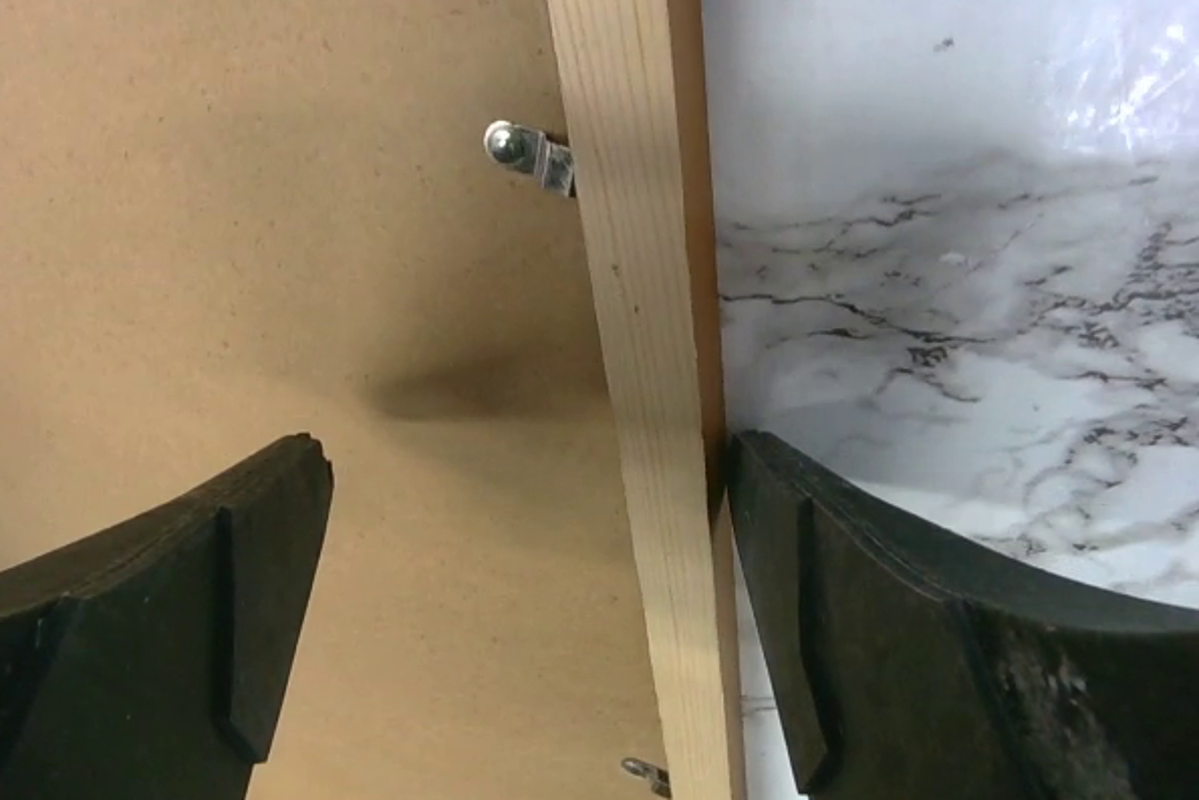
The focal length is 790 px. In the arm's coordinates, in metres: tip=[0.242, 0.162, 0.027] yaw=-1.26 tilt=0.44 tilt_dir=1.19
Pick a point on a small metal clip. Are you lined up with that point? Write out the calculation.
Small metal clip: pixel (520, 150)
Spot straight below the gripper: (544, 421)
Error right in the picture: about -0.002 m
Error up in the picture: about 0.055 m
Picture right, in the arm's axes = (cos(yaw), sin(yaw)) = (cos(-1.26), sin(-1.26)) = (0.306, -0.952)
Picture up, in the arm's axes = (-sin(yaw), cos(yaw)) = (0.952, 0.306)
Move = error right * picture right + error up * picture up = -0.002 * (0.306, -0.952) + 0.055 * (0.952, 0.306) = (0.052, 0.019) m
Goal = tip + move = (0.242, 0.162) + (0.052, 0.019) = (0.294, 0.181) m
Length of the move = sqrt(0.052^2 + 0.019^2) = 0.055 m
Lined up (within 0.02 m)? 0.055 >= 0.02, so no
